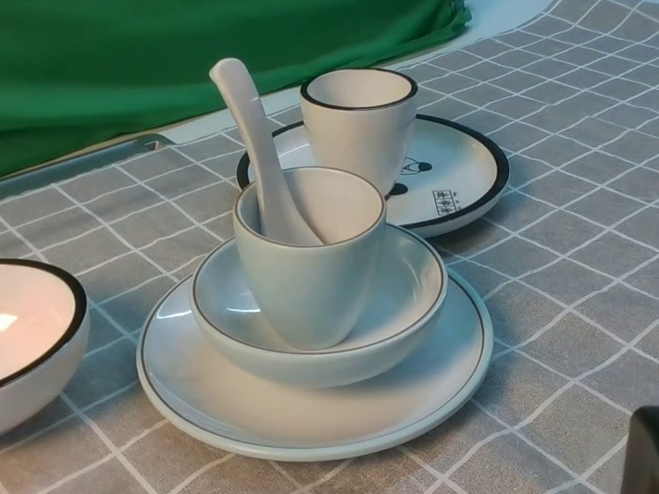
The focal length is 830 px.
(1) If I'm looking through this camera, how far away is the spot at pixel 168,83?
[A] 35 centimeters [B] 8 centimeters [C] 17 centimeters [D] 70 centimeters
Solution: [D] 70 centimeters
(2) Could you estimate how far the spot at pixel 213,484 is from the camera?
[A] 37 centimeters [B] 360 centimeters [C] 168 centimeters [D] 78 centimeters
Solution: [A] 37 centimeters
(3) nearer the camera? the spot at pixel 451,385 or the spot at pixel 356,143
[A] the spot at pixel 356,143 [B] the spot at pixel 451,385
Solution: [B] the spot at pixel 451,385
